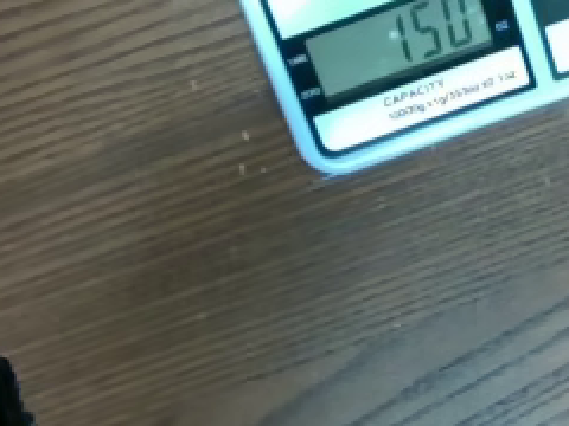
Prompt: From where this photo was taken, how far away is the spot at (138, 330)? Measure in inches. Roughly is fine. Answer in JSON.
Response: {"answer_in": 11}

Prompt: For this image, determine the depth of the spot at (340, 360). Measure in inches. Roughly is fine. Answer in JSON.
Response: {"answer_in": 11}

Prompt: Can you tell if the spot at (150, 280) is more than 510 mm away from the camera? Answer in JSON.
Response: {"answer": false}

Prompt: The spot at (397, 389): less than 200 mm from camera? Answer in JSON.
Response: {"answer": false}

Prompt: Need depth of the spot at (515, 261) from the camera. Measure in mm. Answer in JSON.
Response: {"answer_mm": 251}

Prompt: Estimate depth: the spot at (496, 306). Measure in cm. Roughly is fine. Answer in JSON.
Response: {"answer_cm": 26}

